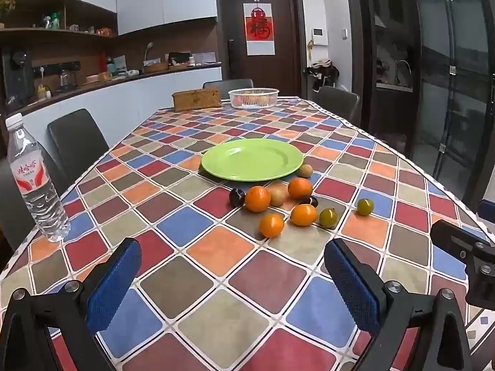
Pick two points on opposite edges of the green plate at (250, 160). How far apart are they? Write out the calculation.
Actual size ≈ 21.8 cm
Opposite edges: (201, 160), (303, 160)
Size in pixels = 303 − 201 = 102 px
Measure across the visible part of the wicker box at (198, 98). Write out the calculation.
Actual size ≈ 24.9 cm
Opposite edges: (173, 102), (220, 96)
Size in pixels = √((220 − 173)² + (102 − 96)²) = 47 px
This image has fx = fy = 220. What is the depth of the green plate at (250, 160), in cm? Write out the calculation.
Distance from the camera = focal length × actual size / size in pixels = 220 × 21.8 / 102 = 47.0 cm
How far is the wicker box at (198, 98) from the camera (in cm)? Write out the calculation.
Distance from the camera = focal length × actual size / size in pixels = 220 × 24.9 / 47 = 116.6 cm
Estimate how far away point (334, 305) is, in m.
0.19
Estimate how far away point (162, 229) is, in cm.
31.9
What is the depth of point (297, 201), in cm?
35.3
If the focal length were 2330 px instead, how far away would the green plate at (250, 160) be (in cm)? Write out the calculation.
Distance from the camera = focal length × actual size / size in pixels = 2330 × 21.8 / 102 = 498.0 cm
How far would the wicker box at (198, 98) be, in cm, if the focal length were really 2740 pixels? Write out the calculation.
Distance from the camera = focal length × actual size / size in pixels = 2740 × 24.9 / 47 = 1451.6 cm
